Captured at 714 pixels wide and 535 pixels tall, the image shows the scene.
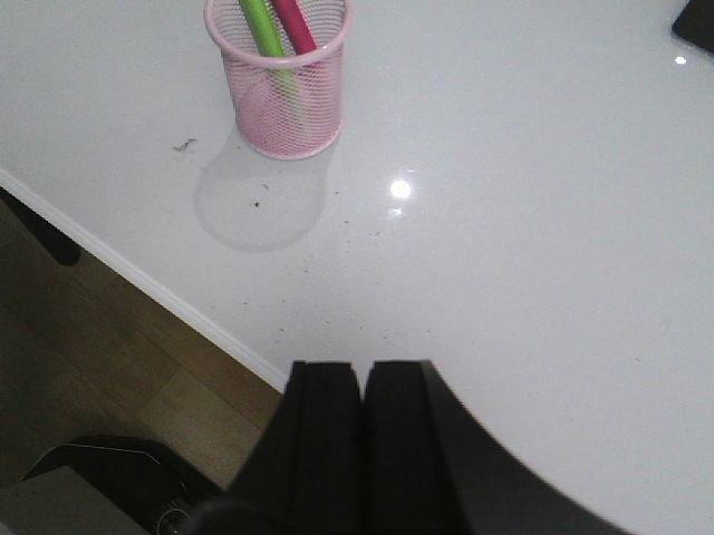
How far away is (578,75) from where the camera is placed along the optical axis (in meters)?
0.46

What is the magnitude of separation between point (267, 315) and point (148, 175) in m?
0.14

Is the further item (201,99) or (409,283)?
(201,99)

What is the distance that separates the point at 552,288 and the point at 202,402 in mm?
889

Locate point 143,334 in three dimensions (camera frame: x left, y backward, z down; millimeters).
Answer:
(439, -1153, 168)

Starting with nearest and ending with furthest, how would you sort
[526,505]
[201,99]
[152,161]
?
[526,505] < [152,161] < [201,99]

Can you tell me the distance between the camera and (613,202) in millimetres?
402

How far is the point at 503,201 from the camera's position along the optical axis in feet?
1.31

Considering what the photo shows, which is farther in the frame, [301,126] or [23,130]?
[23,130]

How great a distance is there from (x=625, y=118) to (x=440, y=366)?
0.844 ft

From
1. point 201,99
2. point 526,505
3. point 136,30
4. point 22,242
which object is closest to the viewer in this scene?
point 526,505

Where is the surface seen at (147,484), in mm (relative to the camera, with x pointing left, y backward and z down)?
(343, -926, 384)

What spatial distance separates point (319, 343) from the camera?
34.5 centimetres

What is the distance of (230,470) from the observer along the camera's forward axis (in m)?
1.04

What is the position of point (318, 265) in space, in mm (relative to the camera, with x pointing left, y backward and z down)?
(24, -370, 8)

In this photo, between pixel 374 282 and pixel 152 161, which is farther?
pixel 152 161

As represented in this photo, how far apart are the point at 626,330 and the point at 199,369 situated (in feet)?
3.05

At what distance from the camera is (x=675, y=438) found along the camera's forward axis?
1.079ft

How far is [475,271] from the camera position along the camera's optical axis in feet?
1.22

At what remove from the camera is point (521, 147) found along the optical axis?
421mm

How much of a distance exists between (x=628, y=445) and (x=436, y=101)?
0.28 metres

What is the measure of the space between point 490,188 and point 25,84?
0.36m

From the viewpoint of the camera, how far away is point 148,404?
1.09 m
